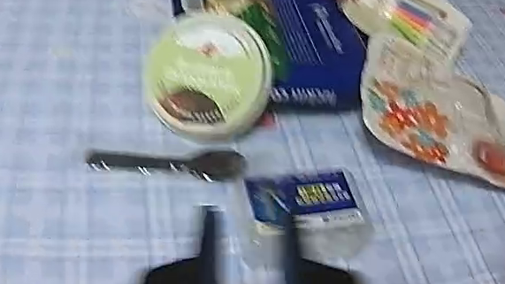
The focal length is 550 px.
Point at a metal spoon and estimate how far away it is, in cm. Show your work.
Position in the image: (212, 165)
Edge pixels: (89, 165), (245, 165)
Size in the image = 245 - 89 = 156 px
Actual size ≈ 10.4 cm
Distance from the camera = focal length × actual size / size in the image = 550 × 10.4 / 156 = 36.7 cm
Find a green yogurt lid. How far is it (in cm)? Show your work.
Position in the image: (207, 73)
Edge pixels: (144, 75), (271, 75)
Size in the image = 271 - 144 = 127 px
Actual size ≈ 8.6 cm
Distance from the camera = focal length × actual size / size in the image = 550 × 8.6 / 127 = 37.2 cm
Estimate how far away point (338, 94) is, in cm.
39.4
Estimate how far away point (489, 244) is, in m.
0.35
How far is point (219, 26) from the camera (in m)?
0.37
